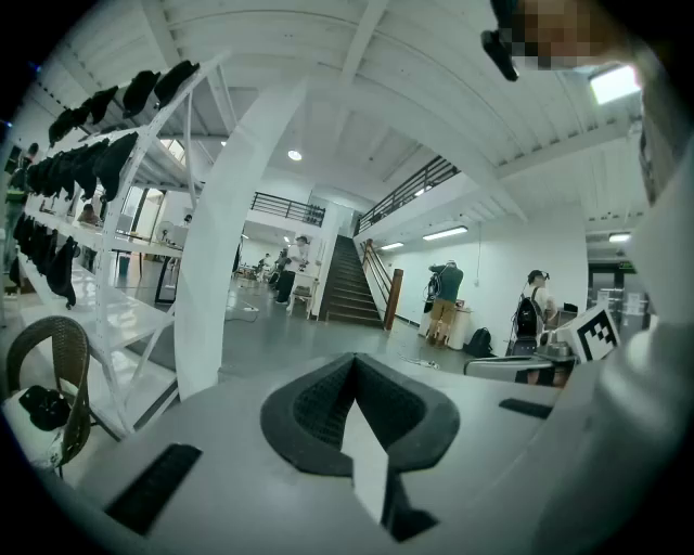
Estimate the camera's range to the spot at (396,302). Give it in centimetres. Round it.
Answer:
309 centimetres
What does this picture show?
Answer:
A fisheye view over dark gripper fingers shows a large white indoor space with shelves of dark items, a few people standing around, and stairs leading to an upper level.
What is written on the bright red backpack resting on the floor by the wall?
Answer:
The backpack on the floor is black, not red.
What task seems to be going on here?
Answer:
No clear task is visible, as the gripper doesn't appear to be holding anything.
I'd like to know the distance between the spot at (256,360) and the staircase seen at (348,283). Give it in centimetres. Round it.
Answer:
300 centimetres
